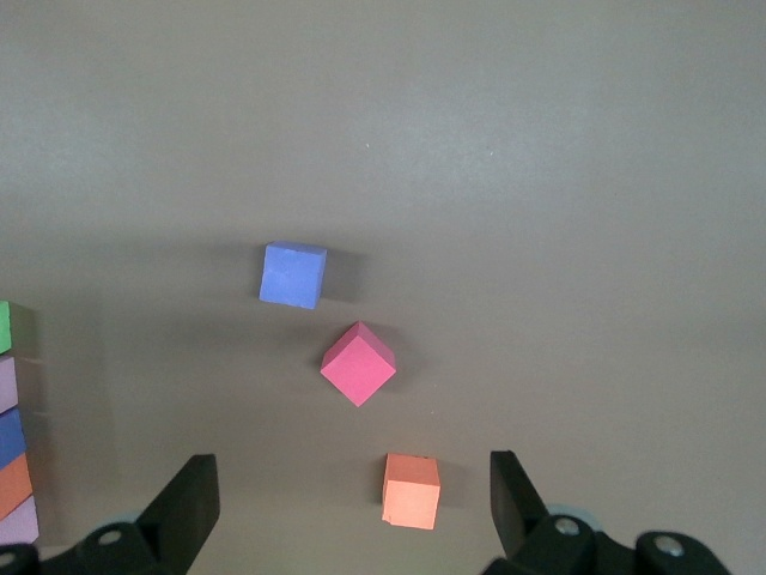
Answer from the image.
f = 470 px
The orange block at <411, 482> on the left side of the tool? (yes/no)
no

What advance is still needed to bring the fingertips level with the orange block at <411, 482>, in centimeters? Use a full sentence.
To be level with the orange block at <411, 482>, the gripper must still advance 35 cm.

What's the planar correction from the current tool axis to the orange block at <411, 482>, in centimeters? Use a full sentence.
To center the orange block at <411, 482> on the tool axis, the gripper moves 4 cm right and 21 cm down.

